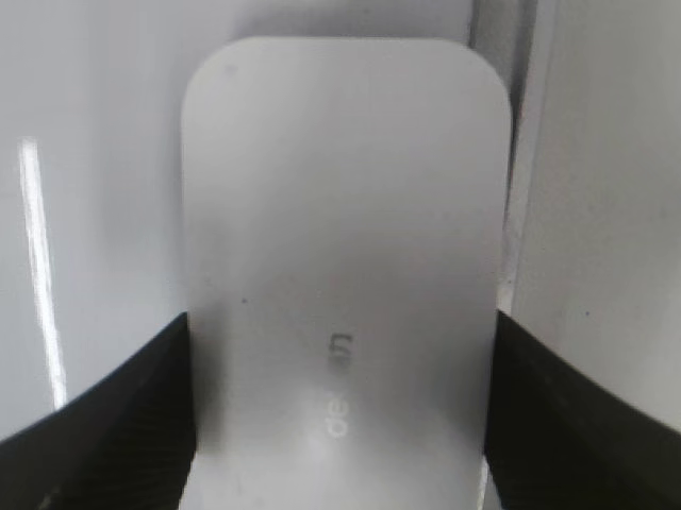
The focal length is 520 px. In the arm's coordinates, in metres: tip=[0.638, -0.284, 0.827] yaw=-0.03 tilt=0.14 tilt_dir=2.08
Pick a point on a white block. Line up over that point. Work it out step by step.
White block: at (343, 276)
Spot straight below the gripper: (337, 345)
Error right in the picture ≈ 0.002 m
Error up in the picture ≈ 0.024 m
Picture right, in the arm's axes = (cos(yaw), sin(yaw)) = (cos(-0.03), sin(-0.03)) = (1.000, -0.030)
Picture up, in the arm's axes = (-sin(yaw), cos(yaw)) = (0.030, 1.000)
Move = error right × picture right + error up × picture up = 0.002 × (1.000, -0.030) + 0.024 × (0.030, 1.000) = (0.003, 0.024) m
Target = tip + move = (0.638, -0.284) + (0.003, 0.024) = (0.641, -0.260) m
Distance to move = √(0.003² + 0.024²) = 0.024 m
Lined up before moving (within 0.02 m)? 0.024 ≥ 0.02, so no
